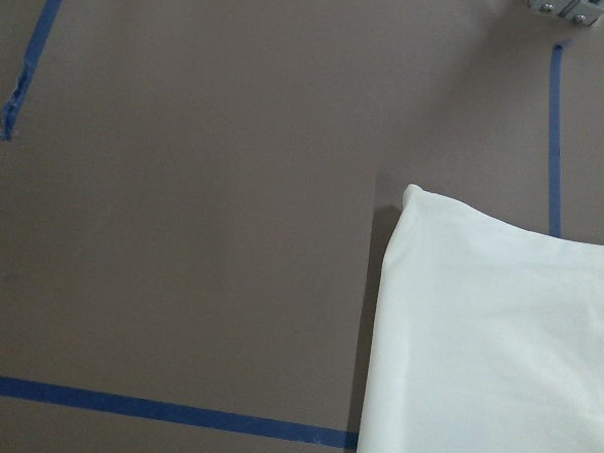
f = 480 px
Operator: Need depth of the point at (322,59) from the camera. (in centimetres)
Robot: Maybe 36.9cm.
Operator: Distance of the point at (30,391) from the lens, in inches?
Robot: Estimated at 10.5in.
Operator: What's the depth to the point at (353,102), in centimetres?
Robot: About 36.4cm.
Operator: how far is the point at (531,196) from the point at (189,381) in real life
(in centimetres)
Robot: Close to 28.7cm.
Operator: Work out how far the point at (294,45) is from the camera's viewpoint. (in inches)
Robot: It's 14.4in away.
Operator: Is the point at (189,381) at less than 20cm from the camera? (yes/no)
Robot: no
